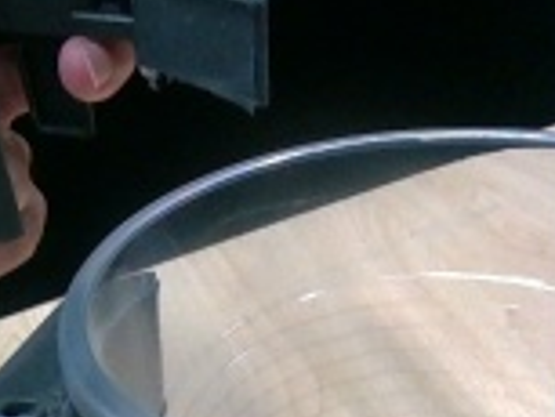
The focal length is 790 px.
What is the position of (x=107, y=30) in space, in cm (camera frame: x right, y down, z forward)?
(-4.0, -4.1, 19.3)

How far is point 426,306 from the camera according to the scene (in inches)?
3.67

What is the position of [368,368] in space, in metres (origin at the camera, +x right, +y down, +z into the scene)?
(0.011, 0.019, 0.094)

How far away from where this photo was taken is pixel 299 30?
1030 mm

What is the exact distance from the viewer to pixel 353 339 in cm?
9.3

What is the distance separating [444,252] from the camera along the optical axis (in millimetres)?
93

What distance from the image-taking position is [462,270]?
92mm

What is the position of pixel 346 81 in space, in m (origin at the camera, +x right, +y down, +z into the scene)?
(0.094, -0.167, 1.073)

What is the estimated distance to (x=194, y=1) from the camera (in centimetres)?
17.5

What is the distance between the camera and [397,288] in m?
0.093

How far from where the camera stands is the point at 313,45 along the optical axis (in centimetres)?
104.3

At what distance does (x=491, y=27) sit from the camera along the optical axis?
3.752ft

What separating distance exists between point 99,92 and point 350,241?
0.125 metres
